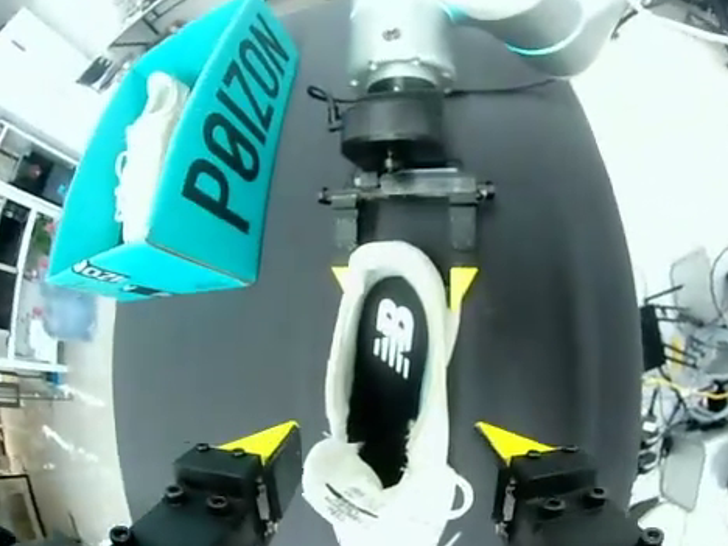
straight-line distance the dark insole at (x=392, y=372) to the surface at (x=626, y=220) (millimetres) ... 1163
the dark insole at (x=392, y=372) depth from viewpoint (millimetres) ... 254
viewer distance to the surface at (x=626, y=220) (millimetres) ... 904
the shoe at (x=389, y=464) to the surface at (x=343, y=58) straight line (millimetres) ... 524
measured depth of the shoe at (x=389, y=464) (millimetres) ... 234
